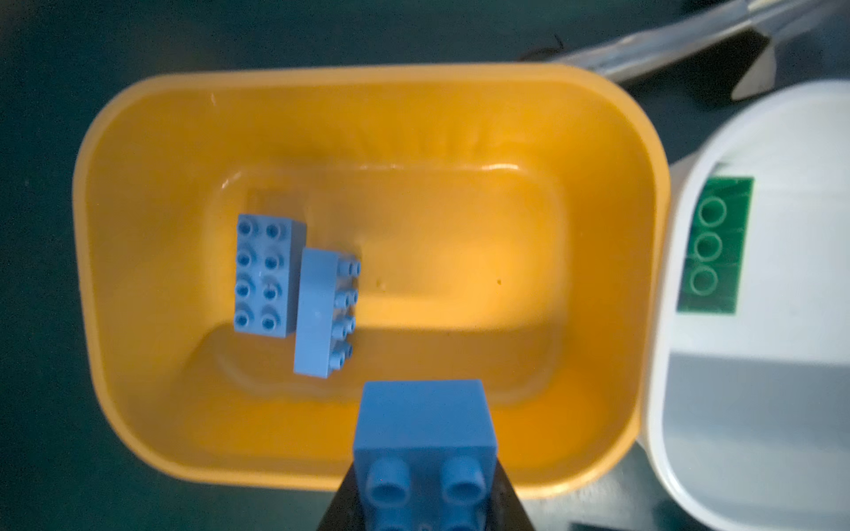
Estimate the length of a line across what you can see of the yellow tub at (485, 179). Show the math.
Actual span ≈ 24.0 cm
Edges: (80, 280), (654, 280)
Span in pixels = 654 - 80 = 574 px
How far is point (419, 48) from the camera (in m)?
0.176
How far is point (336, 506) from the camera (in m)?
0.070
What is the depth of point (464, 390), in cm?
8.0
